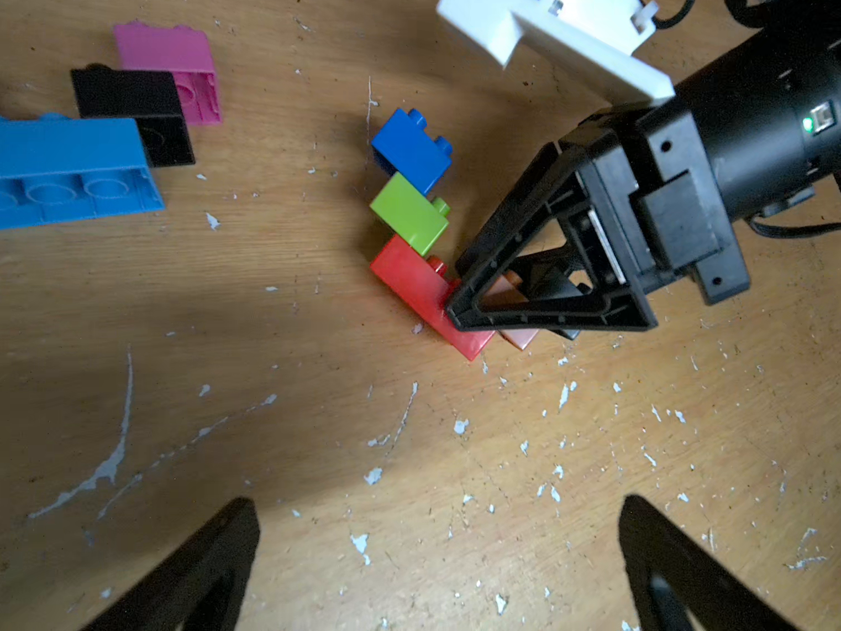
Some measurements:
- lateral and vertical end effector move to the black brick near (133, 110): 11.1 centimetres left, 8.5 centimetres up
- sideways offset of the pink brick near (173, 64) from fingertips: 10.3 centimetres left
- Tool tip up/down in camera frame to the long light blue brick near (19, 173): up
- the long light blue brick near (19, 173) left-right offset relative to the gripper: 13.3 centimetres left
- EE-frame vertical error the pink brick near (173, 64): 10.0 centimetres up
